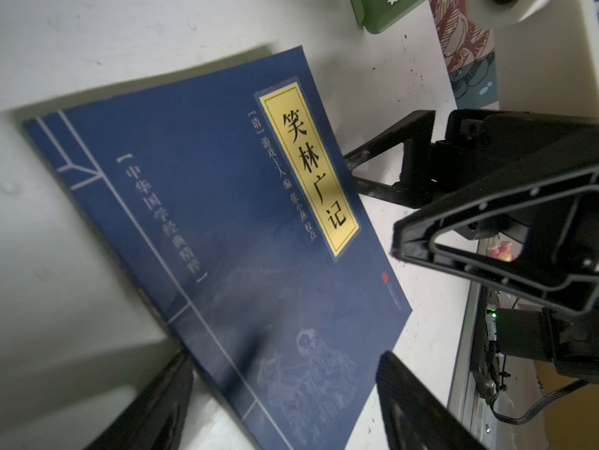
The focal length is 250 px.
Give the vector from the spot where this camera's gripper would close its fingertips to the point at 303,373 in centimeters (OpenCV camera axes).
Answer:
(0.8, 1.7, 2.5)

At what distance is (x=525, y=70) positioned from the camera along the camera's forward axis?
13.3 cm

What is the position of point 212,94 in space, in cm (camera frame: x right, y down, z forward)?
(-3.6, -5.0, 10.1)

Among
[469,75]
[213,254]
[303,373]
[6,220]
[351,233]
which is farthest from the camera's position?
[469,75]

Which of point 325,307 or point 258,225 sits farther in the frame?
point 325,307

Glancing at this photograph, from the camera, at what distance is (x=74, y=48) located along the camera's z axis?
7.4cm

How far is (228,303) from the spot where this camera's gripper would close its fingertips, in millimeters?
29

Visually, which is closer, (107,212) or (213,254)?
(107,212)

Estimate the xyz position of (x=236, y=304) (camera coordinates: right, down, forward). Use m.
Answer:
(-0.025, 0.029, 0.100)

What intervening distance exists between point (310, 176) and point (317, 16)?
4.68 inches

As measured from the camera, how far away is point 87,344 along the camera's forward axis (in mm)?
72

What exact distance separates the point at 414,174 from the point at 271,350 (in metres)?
0.156

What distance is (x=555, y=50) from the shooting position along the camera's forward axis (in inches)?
4.65

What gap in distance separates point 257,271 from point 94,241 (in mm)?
58

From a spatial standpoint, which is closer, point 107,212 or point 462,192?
point 107,212

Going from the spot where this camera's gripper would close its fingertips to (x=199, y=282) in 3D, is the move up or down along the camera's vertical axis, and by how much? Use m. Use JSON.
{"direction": "up", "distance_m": 0.029}

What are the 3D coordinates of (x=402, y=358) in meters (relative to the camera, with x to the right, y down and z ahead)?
(0.084, 0.103, 0.217)

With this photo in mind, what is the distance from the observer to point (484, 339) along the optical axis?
36.8 cm

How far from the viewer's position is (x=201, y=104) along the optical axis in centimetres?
9.7

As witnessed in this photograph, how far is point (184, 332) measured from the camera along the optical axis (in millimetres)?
85

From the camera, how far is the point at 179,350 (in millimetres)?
91

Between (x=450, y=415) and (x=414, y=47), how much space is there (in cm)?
38.7

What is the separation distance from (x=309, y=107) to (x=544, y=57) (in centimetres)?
11.0

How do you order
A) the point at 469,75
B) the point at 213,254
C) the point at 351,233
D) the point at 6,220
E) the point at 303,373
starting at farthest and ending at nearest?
the point at 469,75, the point at 351,233, the point at 303,373, the point at 213,254, the point at 6,220

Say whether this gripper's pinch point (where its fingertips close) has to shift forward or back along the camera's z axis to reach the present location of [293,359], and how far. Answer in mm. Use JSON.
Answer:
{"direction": "forward", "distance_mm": 22}

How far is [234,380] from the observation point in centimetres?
9.6
